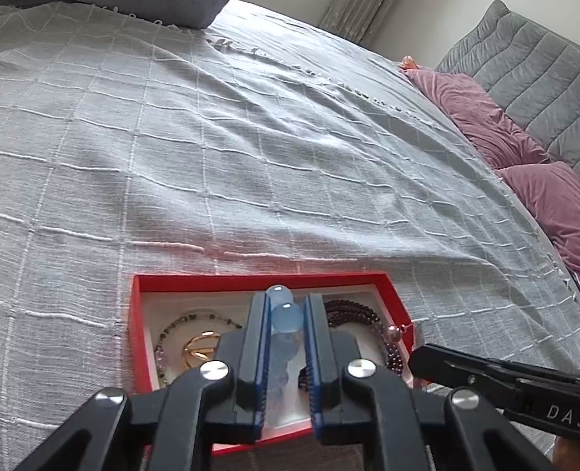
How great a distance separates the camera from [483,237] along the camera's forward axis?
20.53 inches

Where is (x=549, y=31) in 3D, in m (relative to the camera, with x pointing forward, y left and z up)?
(1.038, -1.232, 0.937)

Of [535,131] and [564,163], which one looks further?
[535,131]

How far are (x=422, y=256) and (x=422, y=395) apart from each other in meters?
0.308

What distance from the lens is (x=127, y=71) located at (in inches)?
15.15

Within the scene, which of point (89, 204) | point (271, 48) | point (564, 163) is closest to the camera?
point (89, 204)

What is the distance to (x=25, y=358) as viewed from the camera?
0.470 ft

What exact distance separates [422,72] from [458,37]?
2.453 ft

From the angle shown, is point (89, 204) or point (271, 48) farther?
point (271, 48)

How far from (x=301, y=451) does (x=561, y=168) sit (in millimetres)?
1226

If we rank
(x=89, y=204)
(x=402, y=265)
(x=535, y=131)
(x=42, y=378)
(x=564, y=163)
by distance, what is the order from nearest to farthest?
(x=42, y=378) → (x=89, y=204) → (x=402, y=265) → (x=564, y=163) → (x=535, y=131)

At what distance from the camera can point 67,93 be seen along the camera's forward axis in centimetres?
30.1

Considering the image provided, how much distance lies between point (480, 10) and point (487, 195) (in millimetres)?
1602

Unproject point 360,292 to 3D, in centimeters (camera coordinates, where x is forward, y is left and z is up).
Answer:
(24.3, -5.1, -4.1)

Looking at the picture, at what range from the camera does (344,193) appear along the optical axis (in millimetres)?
403

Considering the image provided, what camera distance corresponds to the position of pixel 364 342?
0.221 m

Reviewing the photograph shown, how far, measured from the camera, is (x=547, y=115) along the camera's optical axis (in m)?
1.041

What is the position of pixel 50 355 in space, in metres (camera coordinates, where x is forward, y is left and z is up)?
(0.153, 0.137, -0.071)

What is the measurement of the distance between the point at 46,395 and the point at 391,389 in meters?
0.178

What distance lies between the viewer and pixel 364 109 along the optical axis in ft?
2.236

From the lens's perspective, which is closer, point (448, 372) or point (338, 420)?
point (338, 420)

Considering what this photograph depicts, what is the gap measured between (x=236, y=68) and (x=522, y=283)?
61.7cm

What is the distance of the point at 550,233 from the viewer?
2.466ft
